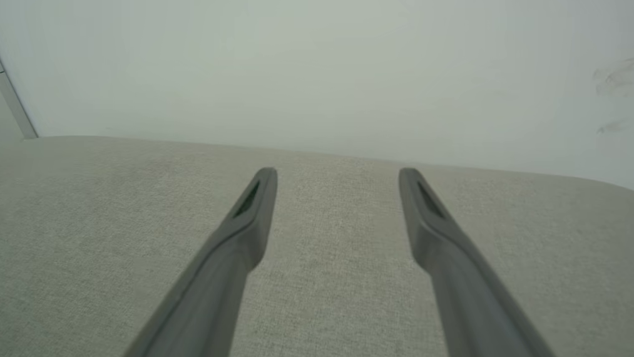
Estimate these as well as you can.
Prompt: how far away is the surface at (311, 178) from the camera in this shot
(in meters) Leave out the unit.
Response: 0.411

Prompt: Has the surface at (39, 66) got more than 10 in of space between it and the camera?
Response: Yes

